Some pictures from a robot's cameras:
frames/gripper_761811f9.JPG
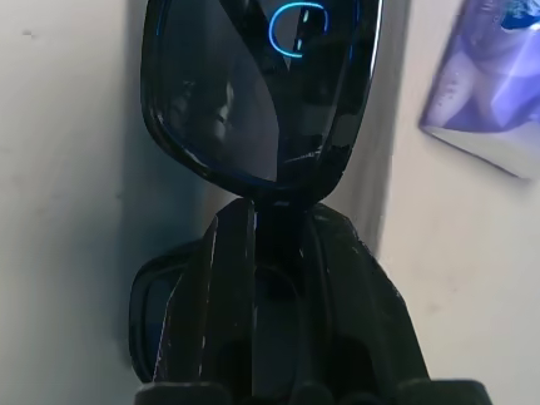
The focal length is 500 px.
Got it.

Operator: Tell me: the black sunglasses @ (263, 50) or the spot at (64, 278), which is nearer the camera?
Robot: The black sunglasses @ (263, 50)
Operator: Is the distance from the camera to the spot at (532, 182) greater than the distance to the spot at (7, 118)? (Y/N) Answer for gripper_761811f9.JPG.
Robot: Y
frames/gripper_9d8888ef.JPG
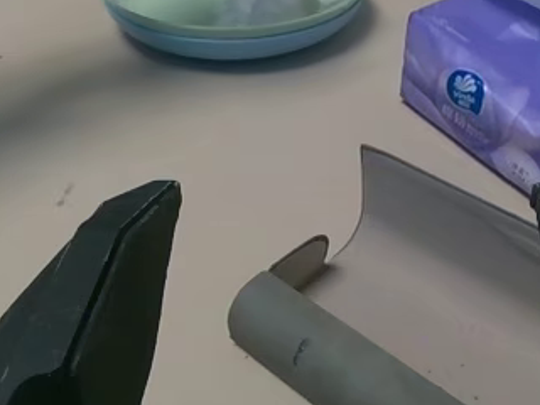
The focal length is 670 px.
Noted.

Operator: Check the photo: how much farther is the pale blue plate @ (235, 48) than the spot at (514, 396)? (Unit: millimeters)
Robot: 170 mm
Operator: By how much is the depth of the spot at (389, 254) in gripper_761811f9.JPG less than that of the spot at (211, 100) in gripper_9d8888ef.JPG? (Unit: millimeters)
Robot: 128 mm
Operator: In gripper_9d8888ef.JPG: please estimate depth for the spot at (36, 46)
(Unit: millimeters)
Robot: 453 mm
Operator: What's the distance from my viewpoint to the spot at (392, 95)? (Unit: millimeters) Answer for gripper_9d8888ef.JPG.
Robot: 401 mm
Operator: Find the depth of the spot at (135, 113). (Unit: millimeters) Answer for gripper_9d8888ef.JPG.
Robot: 388 mm
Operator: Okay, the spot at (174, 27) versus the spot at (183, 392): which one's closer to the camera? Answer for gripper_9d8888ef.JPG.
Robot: The spot at (183, 392)
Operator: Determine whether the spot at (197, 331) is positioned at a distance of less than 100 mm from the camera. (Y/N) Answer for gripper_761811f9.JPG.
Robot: Y
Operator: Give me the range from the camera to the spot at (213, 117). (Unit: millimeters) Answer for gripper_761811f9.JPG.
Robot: 116 mm
